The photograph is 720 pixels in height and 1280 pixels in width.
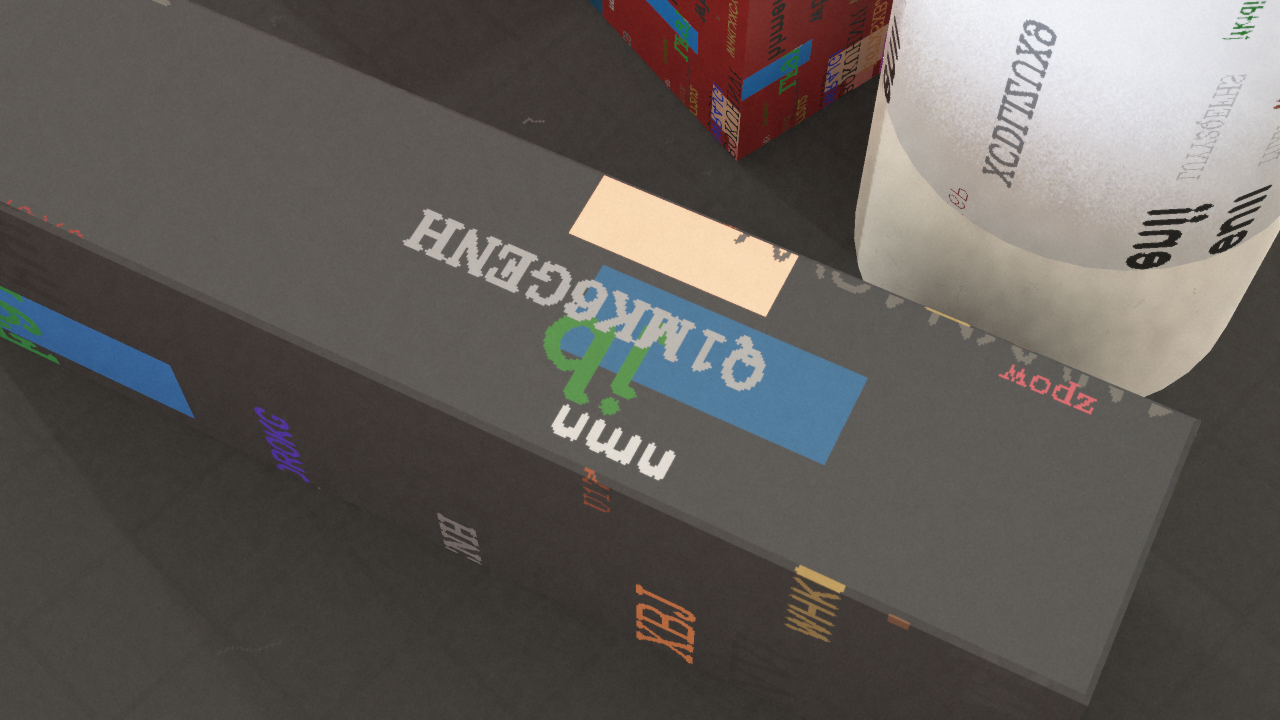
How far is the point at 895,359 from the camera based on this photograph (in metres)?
0.224

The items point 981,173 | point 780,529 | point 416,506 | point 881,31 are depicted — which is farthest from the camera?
point 881,31

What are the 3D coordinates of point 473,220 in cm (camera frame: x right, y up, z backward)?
(-2.1, 1.8, -23.4)

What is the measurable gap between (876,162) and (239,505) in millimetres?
104

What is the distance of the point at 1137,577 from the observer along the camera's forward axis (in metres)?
0.211

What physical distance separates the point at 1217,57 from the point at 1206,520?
8.8 centimetres

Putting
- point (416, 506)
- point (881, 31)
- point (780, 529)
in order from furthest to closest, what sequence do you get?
point (881, 31), point (416, 506), point (780, 529)

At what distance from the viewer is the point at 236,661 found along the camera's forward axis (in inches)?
10.08

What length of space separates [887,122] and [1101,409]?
5.5 cm

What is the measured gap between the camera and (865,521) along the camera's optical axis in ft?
0.702

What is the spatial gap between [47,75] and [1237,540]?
6.96 inches

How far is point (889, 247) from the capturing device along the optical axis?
268 mm

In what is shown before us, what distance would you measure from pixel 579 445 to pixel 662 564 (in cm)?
2.1

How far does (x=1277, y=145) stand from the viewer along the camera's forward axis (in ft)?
0.721

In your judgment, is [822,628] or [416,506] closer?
[822,628]

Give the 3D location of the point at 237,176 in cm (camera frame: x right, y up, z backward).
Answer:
(-5.2, 2.4, -23.7)

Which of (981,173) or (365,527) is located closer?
(981,173)

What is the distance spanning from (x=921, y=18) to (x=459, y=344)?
70 mm

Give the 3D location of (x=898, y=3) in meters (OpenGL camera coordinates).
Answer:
(0.033, 0.046, -0.239)

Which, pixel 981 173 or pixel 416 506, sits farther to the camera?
pixel 416 506

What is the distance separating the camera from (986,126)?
22.7 centimetres

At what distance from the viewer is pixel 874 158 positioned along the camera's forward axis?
266 millimetres

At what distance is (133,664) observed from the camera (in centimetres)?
25.6
